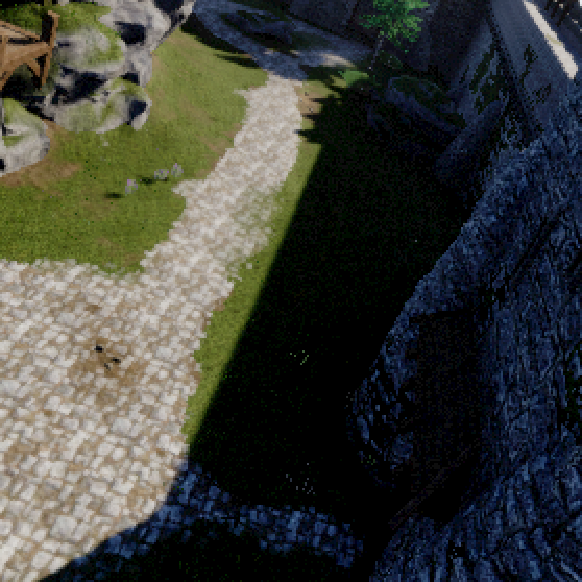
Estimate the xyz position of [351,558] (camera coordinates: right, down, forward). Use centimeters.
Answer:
(168, 646, 1751)

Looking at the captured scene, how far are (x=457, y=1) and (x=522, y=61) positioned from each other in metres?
26.4

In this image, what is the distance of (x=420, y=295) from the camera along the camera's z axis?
61.3 ft

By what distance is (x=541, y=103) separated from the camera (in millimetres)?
25802

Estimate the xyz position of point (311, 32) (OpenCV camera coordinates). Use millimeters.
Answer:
(1750, -20613, 51527)

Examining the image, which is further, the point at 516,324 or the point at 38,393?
the point at 38,393

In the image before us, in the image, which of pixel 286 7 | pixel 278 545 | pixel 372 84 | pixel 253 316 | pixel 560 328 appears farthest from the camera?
pixel 286 7

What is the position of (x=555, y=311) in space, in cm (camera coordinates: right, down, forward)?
(479, 38, 1149)

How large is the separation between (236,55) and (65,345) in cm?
2737

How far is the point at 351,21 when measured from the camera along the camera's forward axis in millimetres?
55580

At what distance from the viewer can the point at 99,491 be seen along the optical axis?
16.9 meters

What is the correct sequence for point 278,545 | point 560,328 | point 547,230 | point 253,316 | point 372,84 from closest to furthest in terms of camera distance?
point 560,328
point 547,230
point 278,545
point 253,316
point 372,84

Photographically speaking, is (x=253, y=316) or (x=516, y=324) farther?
(x=253, y=316)

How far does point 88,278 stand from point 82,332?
2.33 metres

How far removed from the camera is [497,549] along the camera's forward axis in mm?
10324

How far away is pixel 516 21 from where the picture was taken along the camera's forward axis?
3669 centimetres

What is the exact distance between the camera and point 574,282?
11.0 meters

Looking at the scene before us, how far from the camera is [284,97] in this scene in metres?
39.2

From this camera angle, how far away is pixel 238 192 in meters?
28.8

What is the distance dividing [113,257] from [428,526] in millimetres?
13540

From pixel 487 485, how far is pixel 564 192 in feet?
19.5

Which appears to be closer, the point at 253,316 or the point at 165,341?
the point at 165,341

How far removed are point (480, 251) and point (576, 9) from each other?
32699 millimetres
